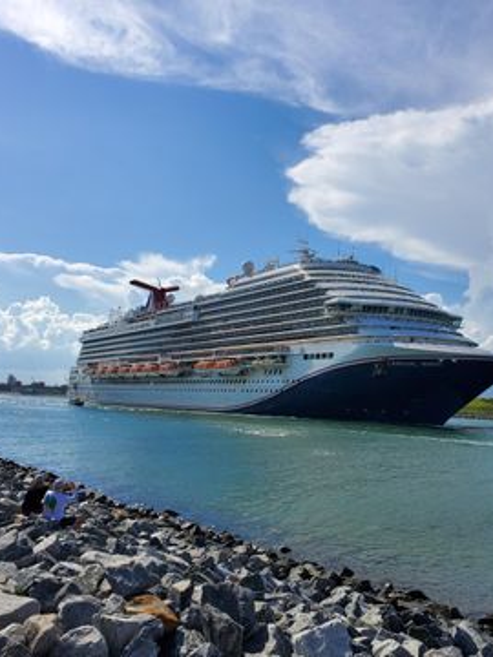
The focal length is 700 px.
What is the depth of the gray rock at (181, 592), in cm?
791.6
